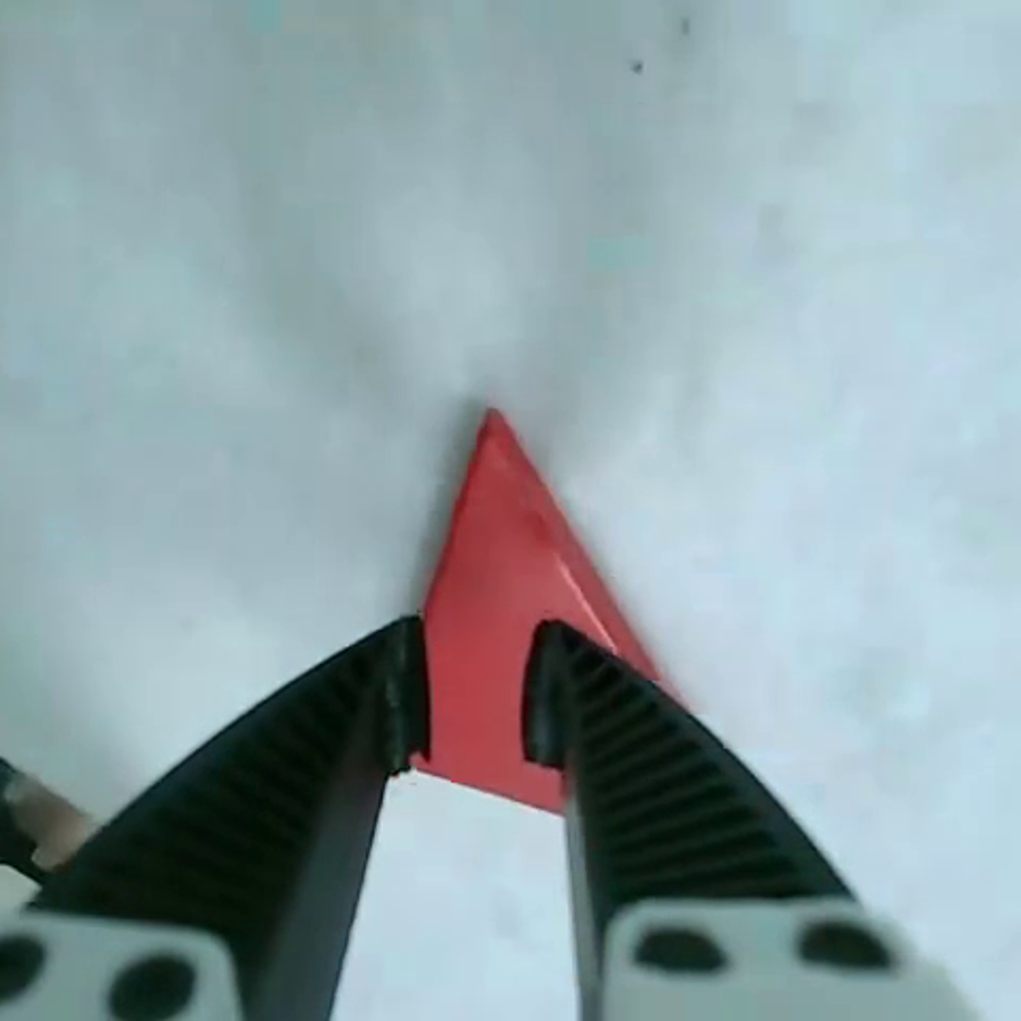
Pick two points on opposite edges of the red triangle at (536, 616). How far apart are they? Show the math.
Physical span ≈ 3.4 cm
Opposite edges: (433, 583), (646, 651)
Apparent span = √((646 − 433)² + (651 − 583)²) = 224 px
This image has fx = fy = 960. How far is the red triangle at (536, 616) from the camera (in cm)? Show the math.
Depth = focal length × physical span ÷ apparent span = 960 × 3.4 ÷ 224 = 14.6 cm
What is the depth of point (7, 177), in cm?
12.5
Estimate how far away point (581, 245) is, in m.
0.117
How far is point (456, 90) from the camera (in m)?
0.110
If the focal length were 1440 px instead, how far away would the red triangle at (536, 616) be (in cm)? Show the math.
Depth = focal length × physical span ÷ apparent span = 1440 × 3.4 ÷ 224 = 21.9 cm
